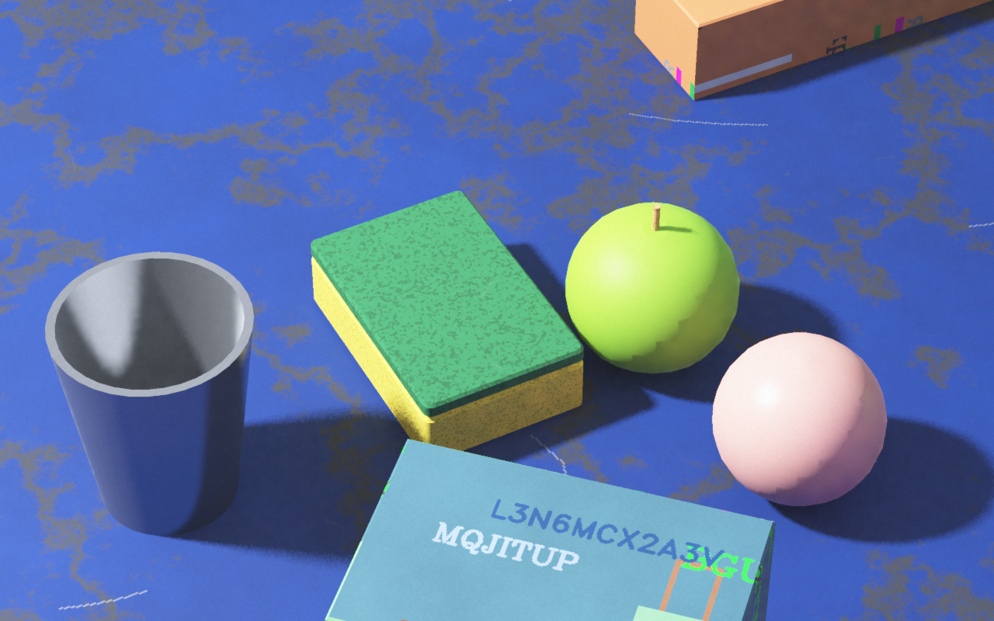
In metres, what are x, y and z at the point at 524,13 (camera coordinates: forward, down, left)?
(1.094, -0.119, -0.011)

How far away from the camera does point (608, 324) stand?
91.6cm

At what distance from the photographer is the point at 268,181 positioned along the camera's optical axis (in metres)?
1.020

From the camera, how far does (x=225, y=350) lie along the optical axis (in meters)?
0.888

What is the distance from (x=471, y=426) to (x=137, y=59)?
9.85 inches

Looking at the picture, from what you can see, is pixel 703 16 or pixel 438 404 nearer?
pixel 438 404

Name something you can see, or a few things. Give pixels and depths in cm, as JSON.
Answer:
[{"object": "sponge", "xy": [447, 324], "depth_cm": 92.3}]

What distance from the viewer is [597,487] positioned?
0.800 metres

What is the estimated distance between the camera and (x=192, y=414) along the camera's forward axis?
84.7cm

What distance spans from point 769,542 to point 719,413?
10.2cm

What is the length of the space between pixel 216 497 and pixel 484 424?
0.094m

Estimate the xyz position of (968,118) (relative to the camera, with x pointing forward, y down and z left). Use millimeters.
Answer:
(1046, -74, -181)

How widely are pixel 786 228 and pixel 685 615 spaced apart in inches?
10.56

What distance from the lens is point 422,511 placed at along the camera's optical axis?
31.23 inches

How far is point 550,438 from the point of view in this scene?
3.033 ft

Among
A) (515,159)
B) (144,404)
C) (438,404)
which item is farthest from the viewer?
(515,159)

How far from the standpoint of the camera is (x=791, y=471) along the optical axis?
2.849ft

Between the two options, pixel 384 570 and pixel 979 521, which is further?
pixel 979 521
